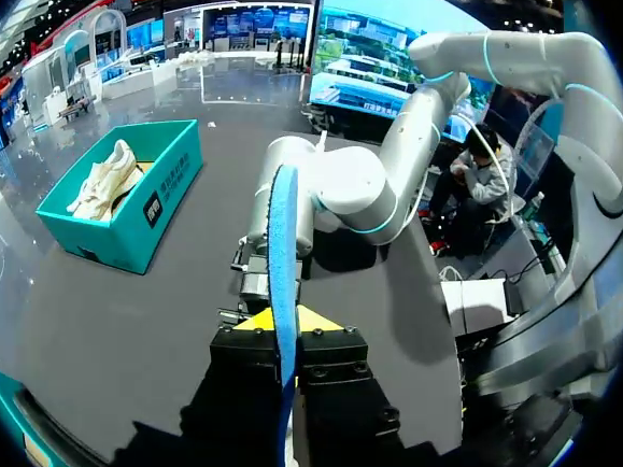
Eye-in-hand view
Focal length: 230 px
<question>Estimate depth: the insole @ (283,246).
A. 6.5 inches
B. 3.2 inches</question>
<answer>B.</answer>
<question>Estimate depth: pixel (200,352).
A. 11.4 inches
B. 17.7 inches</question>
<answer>A.</answer>
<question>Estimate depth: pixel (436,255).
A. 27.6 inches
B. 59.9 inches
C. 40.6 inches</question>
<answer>B.</answer>
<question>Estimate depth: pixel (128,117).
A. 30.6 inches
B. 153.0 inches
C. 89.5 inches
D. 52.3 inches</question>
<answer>C.</answer>
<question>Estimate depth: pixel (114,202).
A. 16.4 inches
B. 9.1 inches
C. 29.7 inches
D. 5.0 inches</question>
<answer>A.</answer>
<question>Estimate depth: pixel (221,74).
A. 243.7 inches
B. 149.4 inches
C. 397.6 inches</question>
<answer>B.</answer>
